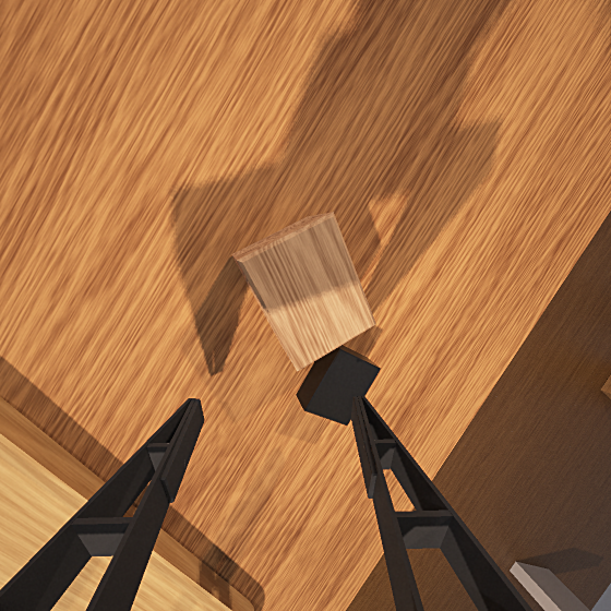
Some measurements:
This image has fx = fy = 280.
> Is the block at pixel (307, 287) on the left or right of the gripper as seen in the photo? Answer in a sentence.
To grasp the block at pixel (307, 287), the jaws have to slide right.
> State the gripper-frame displacement from the fingertips to the spot at pixel (347, 444). Answer in a sentence.
The displacement from the fingertips to the spot at pixel (347, 444) in the end-effector frame is 3.9 centimetres right, 6.0 centimetres down and 2.7 centimetres forward.
> Please estimate how far the spot at pixel (75, 203) lies ahead of the gripper tips along its pointing axis. Answer in a sentence.
To be level with the spot at pixel (75, 203), the gripper must still advance 2.1 centimetres.
